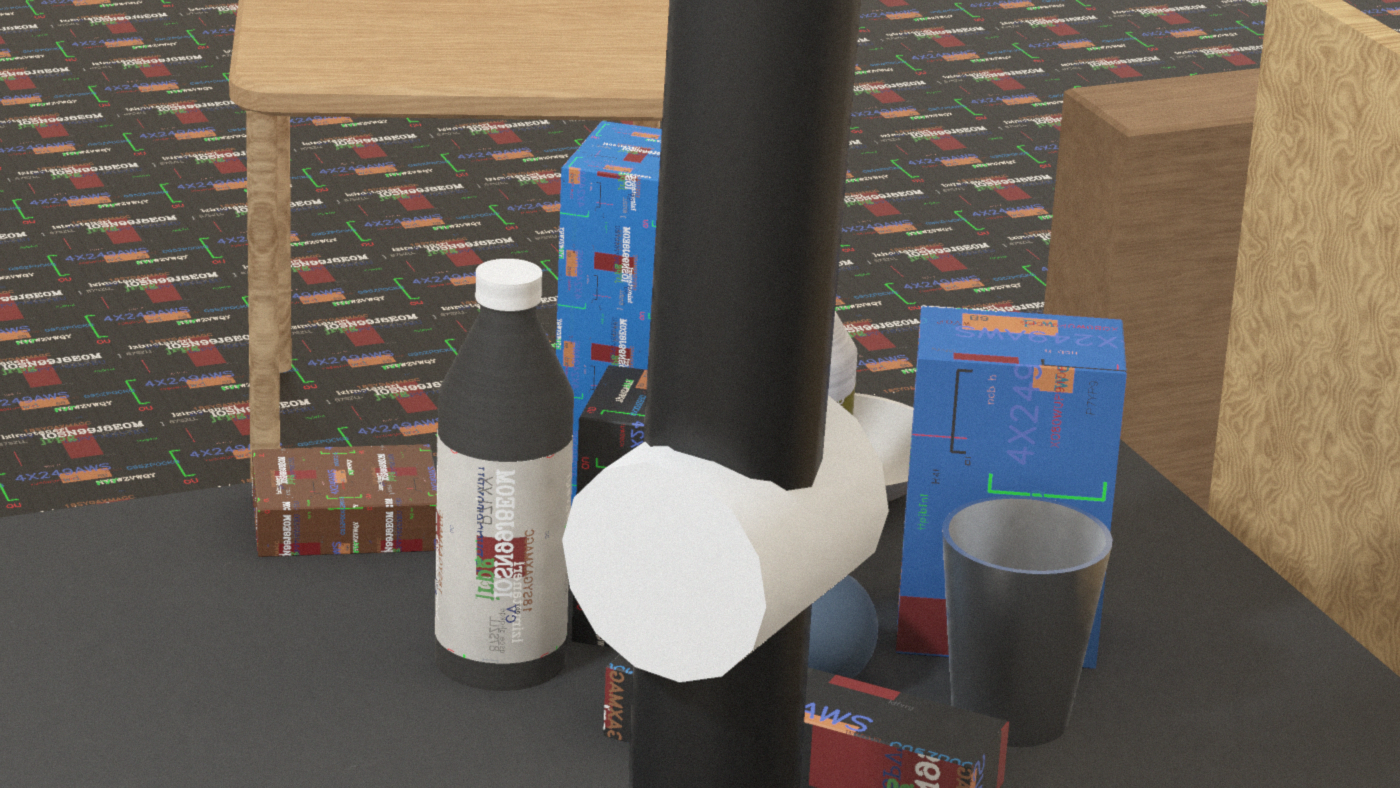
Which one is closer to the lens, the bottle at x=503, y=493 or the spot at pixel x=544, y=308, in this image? The bottle at x=503, y=493.
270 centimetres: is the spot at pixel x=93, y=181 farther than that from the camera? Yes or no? Yes.
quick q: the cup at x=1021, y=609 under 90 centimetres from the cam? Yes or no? No.
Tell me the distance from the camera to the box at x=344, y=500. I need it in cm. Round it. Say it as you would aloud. One hundred seventy-six centimetres.
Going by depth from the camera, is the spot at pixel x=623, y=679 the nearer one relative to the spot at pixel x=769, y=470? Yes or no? No.
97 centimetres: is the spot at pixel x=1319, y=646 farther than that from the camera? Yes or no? Yes.
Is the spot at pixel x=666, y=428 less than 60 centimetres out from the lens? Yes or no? No.
